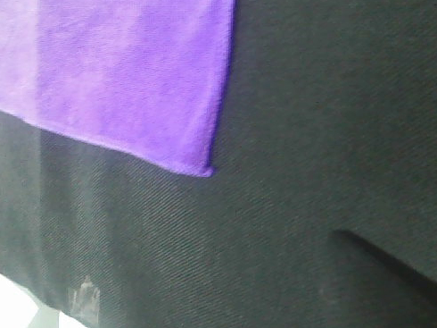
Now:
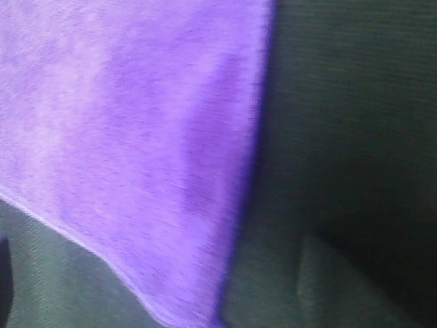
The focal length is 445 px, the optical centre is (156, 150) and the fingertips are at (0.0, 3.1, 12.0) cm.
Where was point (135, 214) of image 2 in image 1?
[155, 114]
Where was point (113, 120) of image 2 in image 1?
[141, 54]
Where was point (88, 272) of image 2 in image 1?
[119, 171]
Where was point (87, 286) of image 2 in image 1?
[118, 182]
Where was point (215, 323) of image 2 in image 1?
[207, 166]
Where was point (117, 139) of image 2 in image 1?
[143, 67]
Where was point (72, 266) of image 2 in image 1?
[106, 170]
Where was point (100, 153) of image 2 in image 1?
[131, 79]
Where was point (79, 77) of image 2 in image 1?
[118, 30]
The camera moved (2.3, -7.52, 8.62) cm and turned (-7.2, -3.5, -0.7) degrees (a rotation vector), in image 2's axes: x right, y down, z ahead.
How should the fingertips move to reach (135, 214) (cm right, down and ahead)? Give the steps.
Same point in image 1: (155, 114)
Lens distortion: small
Corrected for the turn = (155, 114) rotated by (7.2, 3.5, 0.7) degrees = (183, 57)
Parallax in y = 57 − 214 = -157 px
Pixels from centre = 57 − 150 = -93 px
Depth = (focal length × move down − pixels from centre × move ahead) / parallax = (445 × (-7.52) − (-93) × 8.62) / (-157) = (-3346.4 − (-801.66)) / (-157) = -2544.74 / (-157) = 16.2 cm
Right of the camera = (x − centre x) × depth / focal length = (135 − 156) × 16.2 / 445 = -0.8 cm
Down from the camera = (y − centre y) × depth / focal length = (214 − 150) × 16.2 / 445 = 2.3 cm
From the fingertips = (right, down, depth) − fingertips = (-0.8, 2.3, 16.2) − (0.0, 3.1, 12.0) = (-0.8, -0.8, 4.2) cm
Between the fingers? no
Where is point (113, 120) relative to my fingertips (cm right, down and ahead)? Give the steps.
Same point in image 1: (141, 54)
Lens distortion: small
Corrected for the turn = (141, 54) rotated by (7.2, 3.5, 0.7) degrees = (170, -6)
Parallax in y = -6 − 120 = -126 px
Pixels from centre = -6 − 150 = -156 px
Depth = (focal length × move down − pixels from centre × move ahead) / parallax = (445 × (-7.52) − (-156) × 8.62) / (-126) = (-3346.4 − (-1344.72)) / (-126) = -2001.68 / (-126) = 15.9 cm
Right of the camera = (x − centre x) × depth / focal length = (113 − 156) × 15.9 / 445 = -1.5 cm
Down from the camera = (y − centre y) × depth / focal length = (120 − 150) × 15.9 / 445 = -1.1 cm
From the fingertips = (right, down, depth) − fingertips = (-1.5, -1.1, 15.9) − (0.0, 3.1, 12.0) = (-1.5, -4.2, 3.9) cm
Between the fingers? no
